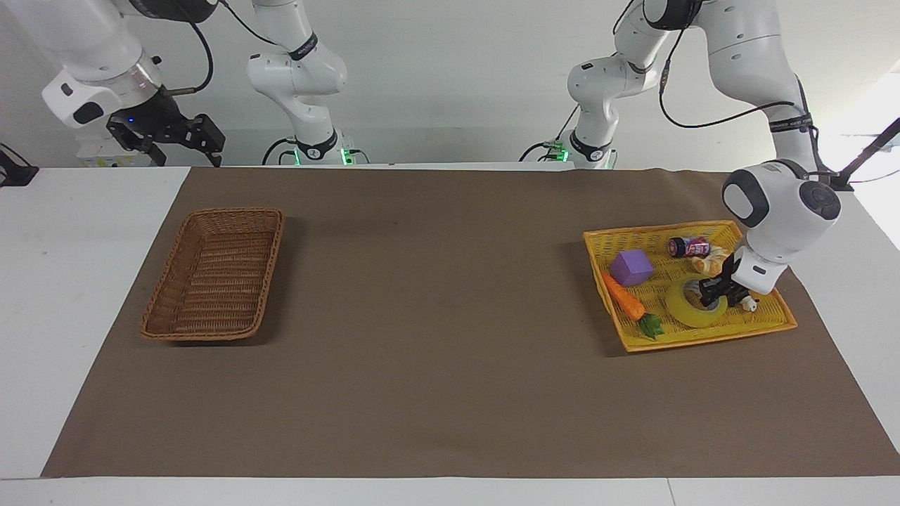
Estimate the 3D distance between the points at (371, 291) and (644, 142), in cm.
158.4
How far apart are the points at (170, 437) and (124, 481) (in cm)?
9.1
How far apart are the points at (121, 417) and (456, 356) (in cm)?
65.8
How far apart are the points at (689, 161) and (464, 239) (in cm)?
155.4
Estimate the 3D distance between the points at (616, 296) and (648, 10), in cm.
57.8
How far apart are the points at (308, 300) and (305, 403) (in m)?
0.237
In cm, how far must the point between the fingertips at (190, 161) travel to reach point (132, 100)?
18.2
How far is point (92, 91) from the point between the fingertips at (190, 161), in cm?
21.1
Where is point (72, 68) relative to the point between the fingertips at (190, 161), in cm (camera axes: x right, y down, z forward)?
0.0, -6.0, -22.7
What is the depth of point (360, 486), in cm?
77.4
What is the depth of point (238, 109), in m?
1.764
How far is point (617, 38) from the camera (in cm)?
101.3
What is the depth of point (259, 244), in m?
1.057
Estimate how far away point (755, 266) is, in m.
0.778
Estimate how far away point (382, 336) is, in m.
0.943
